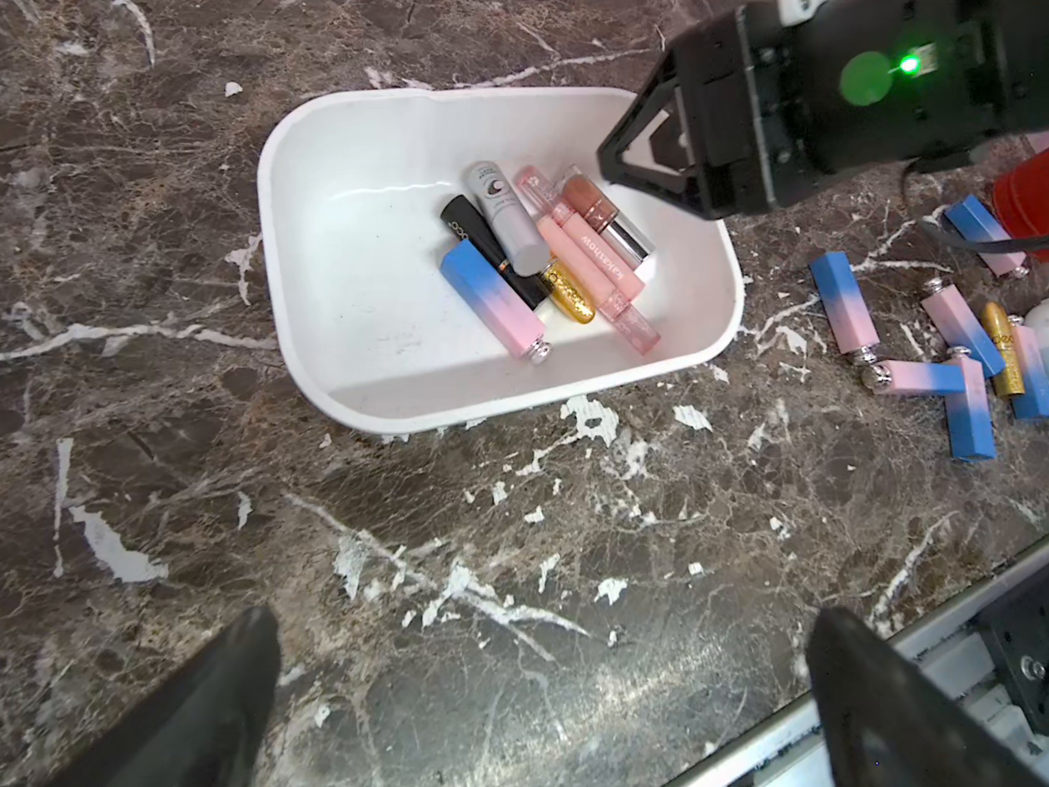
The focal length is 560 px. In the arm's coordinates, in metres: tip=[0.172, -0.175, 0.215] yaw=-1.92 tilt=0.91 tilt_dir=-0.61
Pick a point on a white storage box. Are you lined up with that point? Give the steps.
White storage box: at (399, 363)
Going straight down, the gripper lands at: (410, 591)
Offset right in the image ≈ -0.016 m
Offset up in the image ≈ 0.108 m
Image right, in the arm's axes = (cos(yaw), sin(yaw)) = (cos(-1.92), sin(-1.92)) = (-0.342, -0.940)
Image up, in the arm's axes = (-sin(yaw), cos(yaw)) = (0.940, -0.342)
Move = offset right × image right + offset up × image up = -0.016 × (-0.342, -0.940) + 0.108 × (0.940, -0.342) = (0.107, -0.022) m
Target = tip + move = (0.172, -0.175) + (0.107, -0.022) = (0.279, -0.197) m
Length of the move = √(0.107² + (-0.022)²) = 0.109 m
Lined up (within 0.02 m)? 0.109 ≥ 0.02, so no
